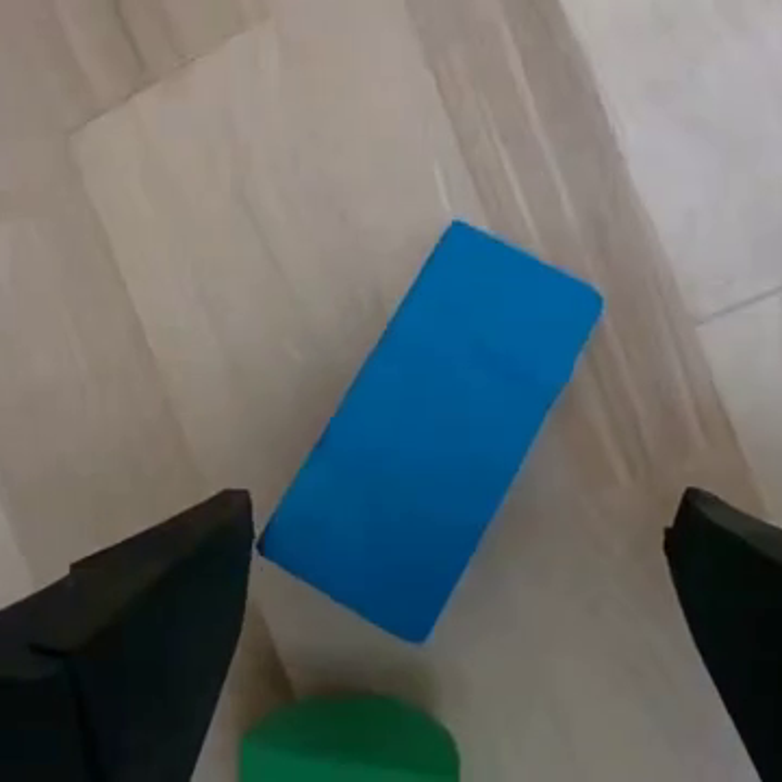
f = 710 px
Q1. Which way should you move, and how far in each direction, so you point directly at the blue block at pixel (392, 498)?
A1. The move is 0.5 inches left and 0.1 inches up.

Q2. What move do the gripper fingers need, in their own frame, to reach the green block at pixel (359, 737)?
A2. Looks like 0.7 inches left, 1.5 inches down and 0.2 inches back.

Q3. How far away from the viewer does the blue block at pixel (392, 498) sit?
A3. I'd estimate 4.2 inches.

